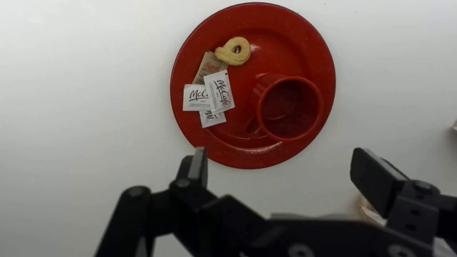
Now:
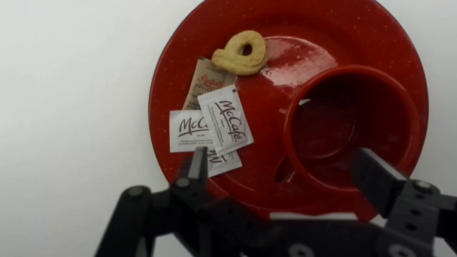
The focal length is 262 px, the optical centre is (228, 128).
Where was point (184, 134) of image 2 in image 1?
[192, 99]
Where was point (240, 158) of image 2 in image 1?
[225, 116]
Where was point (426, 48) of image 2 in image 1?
[341, 59]
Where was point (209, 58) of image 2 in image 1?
[212, 51]
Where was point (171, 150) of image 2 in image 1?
[183, 109]
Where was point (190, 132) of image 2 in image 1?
[196, 98]
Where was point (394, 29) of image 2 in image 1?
[324, 49]
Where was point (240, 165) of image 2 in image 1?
[225, 120]
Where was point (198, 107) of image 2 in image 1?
[203, 83]
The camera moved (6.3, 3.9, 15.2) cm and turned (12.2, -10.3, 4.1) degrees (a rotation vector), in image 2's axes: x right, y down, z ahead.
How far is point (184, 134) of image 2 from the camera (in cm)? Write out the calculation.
Same point in image 1: (192, 99)
Lens distortion: small
Corrected for the turn = (192, 99) rotated by (-12.2, 10.3, -4.1) degrees = (240, 156)
Parallax in x = 240 - 184 = 56 px
Pixels from centre = 240 - 228 = 12 px
Depth = (focal length · move right - pixels from centre · move ahead) / parallax = (262 · 6.3 - 12 · 15.2) / 56 = (1650.6 - 182.4) / 56 = 1468.2 / 56 = 26.2 cm
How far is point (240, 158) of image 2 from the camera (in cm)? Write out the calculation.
Same point in image 1: (225, 116)
Lens distortion: small
Corrected for the turn = (225, 116) rotated by (-12.2, 10.3, -4.1) degrees = (274, 171)
Parallax in x = 274 - 240 = 34 px
Pixels from centre = 274 - 228 = 46 px
Depth = (focal length · move right - pixels from centre · move ahead) / parallax = (262 · 6.3 - 46 · 15.2) / 34 = (1650.6 - 699.2) / 34 = 951.4 / 34 = 28.0 cm
